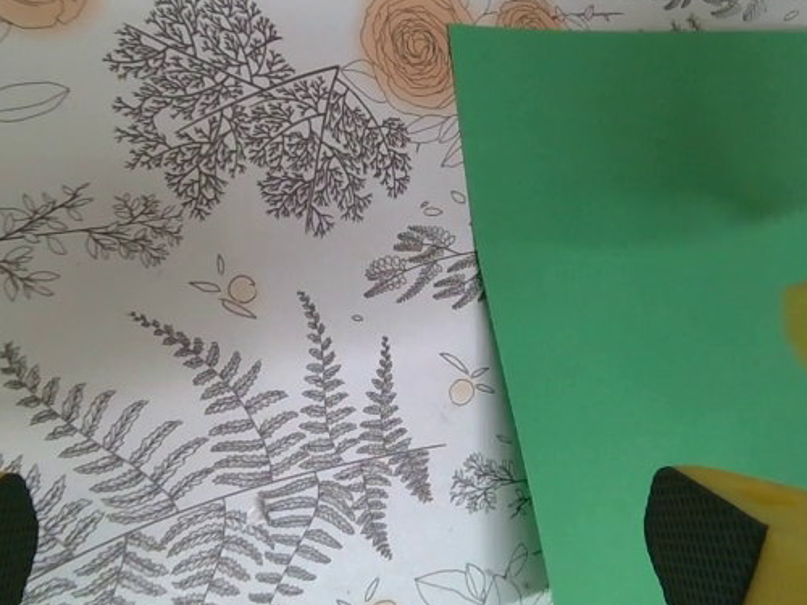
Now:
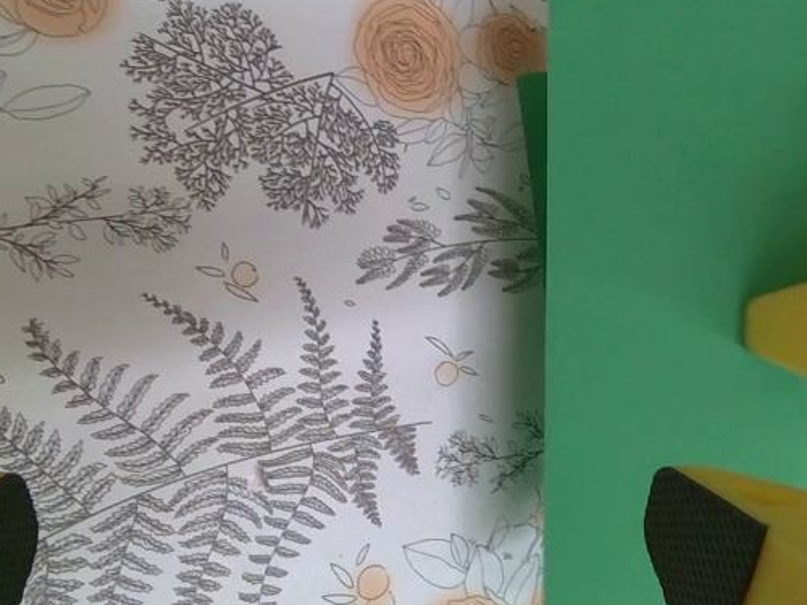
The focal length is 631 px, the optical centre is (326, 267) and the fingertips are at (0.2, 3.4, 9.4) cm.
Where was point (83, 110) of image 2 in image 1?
[62, 110]
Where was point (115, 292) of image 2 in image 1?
[100, 311]
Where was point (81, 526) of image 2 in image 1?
[64, 569]
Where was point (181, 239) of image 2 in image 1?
[172, 252]
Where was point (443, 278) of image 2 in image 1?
[458, 288]
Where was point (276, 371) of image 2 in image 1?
[278, 394]
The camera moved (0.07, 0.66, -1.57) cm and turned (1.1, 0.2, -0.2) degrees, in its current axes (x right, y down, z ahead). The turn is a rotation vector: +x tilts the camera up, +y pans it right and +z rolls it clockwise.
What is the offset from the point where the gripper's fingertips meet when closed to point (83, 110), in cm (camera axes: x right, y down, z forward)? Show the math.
Match in image 1: (62, 110)
Lens distortion: small
Corrected for the turn = (62, 110) rotated by (-1.1, -0.2, 0.2) degrees = (61, 122)
Shift in x = 61 − 83 = -22 px
Pixels from centre = 61 − 326 = -265 px
Depth = (focal length × move right − pixels from centre × move ahead) ÷ shift = (631 × 0.07 − (-265) × (-1.57)) ÷ (-22) = (44.17 − 416.05) ÷ (-22) = -371.88 ÷ (-22) = 16.9 cm
Right of the camera = (x − centre x) × depth ÷ focal length = (83 − 326) × 16.9 ÷ 631 = -6.5 cm
Down from the camera = (y − centre y) × depth ÷ focal length = (110 − 267) × 16.9 ÷ 631 = -4.2 cm
From the fingertips = (right, down, depth) − fingertips = (-6.5, -4.2, 16.9) − (0.2, 3.4, 9.4) = (-6.7, -7.6, 7.5) cm
Between the fingers? no
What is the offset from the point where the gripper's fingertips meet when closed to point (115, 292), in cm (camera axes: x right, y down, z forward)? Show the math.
Match in image 1: (100, 311)
Lens distortion: small
Corrected for the turn = (100, 311) rotated by (-1.1, -0.2, 0.2) degrees = (97, 322)
Shift in y = 322 − 292 = 30 px
Pixels from centre = 322 − 267 = 55 px
Depth = (focal length × move down − pixels from centre × move ahead) ÷ shift = (631 × 0.66 − 55 × (-1.57)) ÷ 30 = (416.46 − (-86.35)) ÷ 30 = 502.81 ÷ 30 = 16.8 cm
Right of the camera = (x − centre x) × depth ÷ focal length = (115 − 326) × 16.8 ÷ 631 = -5.6 cm
Down from the camera = (y − centre y) × depth ÷ focal length = (292 − 267) × 16.8 ÷ 631 = 0.7 cm
From the fingertips = (right, down, depth) − fingertips = (-5.6, 0.7, 16.8) − (0.2, 3.4, 9.4) = (-5.8, -2.7, 7.4) cm
Between the fingers? no
